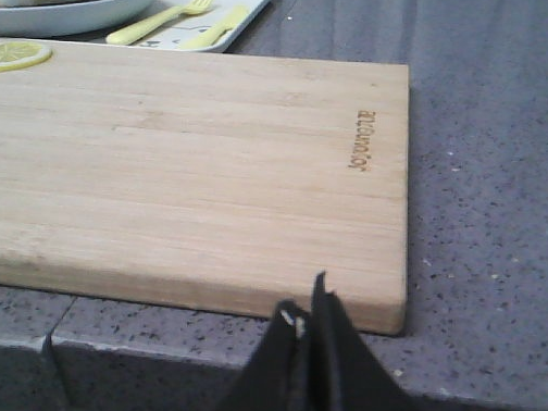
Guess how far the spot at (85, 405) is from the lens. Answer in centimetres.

Roughly 20.8 centimetres from the viewpoint.

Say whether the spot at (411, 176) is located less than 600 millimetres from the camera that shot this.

Yes

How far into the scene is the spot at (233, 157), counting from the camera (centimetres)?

Roughly 26.7 centimetres.

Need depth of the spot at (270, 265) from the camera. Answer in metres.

Close to 0.200 metres.

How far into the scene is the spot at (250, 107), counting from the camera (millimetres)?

Close to 319 millimetres.

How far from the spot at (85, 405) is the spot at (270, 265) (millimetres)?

approx 87 millimetres

